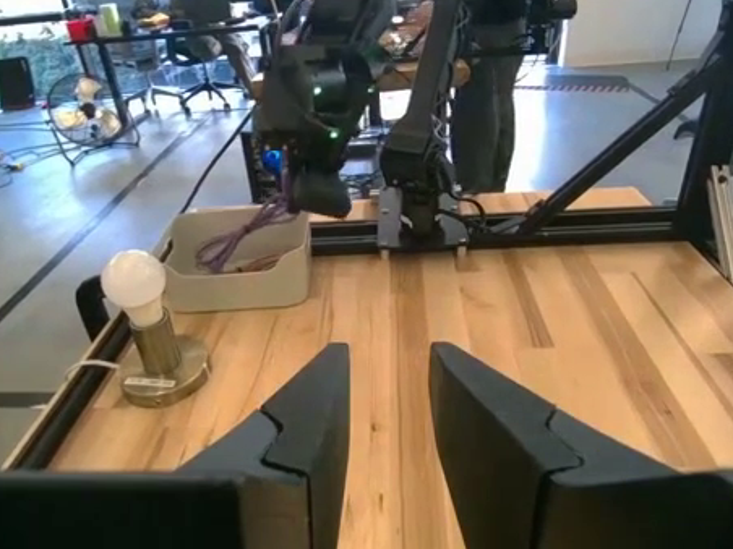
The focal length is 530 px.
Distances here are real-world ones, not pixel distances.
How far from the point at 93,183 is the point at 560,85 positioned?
384.6cm

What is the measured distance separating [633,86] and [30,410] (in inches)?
184.38

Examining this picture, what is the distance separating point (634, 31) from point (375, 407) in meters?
5.358

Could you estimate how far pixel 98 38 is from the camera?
3553 mm

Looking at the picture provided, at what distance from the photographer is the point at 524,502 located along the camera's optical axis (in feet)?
0.208

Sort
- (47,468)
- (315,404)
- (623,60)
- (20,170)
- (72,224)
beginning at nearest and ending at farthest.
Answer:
1. (315,404)
2. (47,468)
3. (72,224)
4. (20,170)
5. (623,60)

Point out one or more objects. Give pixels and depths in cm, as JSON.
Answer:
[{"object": "little lamp", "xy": [154, 321], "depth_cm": 51.2}, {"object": "white bin", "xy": [247, 255], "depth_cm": 75.7}]

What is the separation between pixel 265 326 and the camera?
24.66 inches

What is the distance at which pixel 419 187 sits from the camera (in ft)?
2.341

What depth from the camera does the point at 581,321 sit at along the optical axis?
59.8 centimetres

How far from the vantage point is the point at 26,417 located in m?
1.690

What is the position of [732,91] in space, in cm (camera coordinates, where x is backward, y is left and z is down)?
(-61.9, -42.0, -21.1)

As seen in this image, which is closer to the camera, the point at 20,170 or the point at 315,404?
the point at 315,404

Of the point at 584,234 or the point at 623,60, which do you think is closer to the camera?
the point at 584,234

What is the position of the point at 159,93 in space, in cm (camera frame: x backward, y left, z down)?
(-470.2, 188.8, -165.6)

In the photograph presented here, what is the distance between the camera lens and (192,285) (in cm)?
63.3

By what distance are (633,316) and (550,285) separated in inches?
3.95

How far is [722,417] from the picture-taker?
0.471 meters
